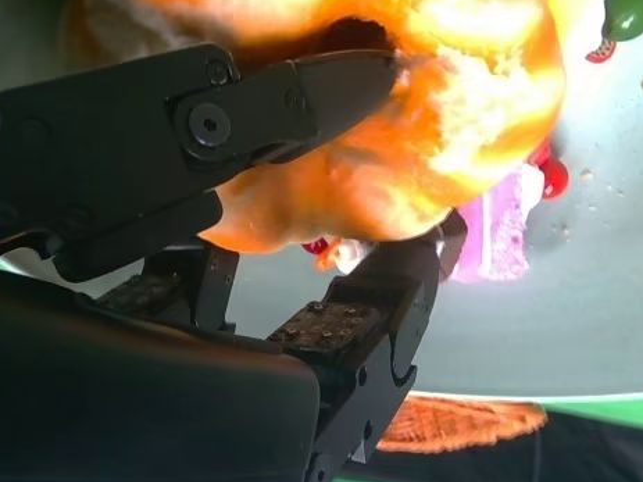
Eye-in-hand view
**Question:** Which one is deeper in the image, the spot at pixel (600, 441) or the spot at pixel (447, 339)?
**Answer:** the spot at pixel (600, 441)

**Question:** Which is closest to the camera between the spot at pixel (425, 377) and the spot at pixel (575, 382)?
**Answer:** the spot at pixel (575, 382)

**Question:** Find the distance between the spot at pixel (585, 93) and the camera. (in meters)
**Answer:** 0.175 m

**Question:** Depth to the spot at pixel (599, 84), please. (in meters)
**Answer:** 0.171 m

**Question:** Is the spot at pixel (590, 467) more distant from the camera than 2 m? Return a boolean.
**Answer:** false

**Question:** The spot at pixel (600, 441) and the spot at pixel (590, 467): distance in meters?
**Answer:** 0.052 m

